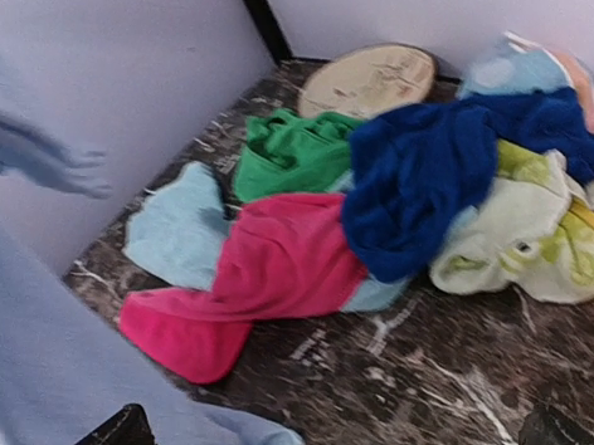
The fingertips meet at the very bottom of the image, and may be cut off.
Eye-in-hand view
* **axial distance tip to the pink-red towel at (x=287, y=263) (cm):** 25
